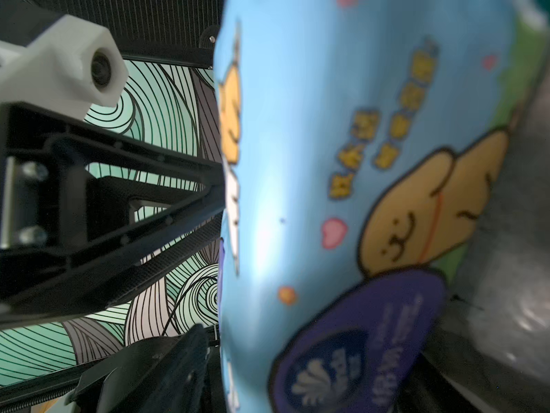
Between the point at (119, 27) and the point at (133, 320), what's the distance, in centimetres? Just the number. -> 49.3
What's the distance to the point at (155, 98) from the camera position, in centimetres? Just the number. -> 38.0
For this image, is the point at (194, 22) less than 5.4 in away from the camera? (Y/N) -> N
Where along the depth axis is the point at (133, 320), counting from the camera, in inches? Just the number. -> 19.9
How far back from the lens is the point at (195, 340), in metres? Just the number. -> 0.096
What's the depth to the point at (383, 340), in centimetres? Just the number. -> 6.0
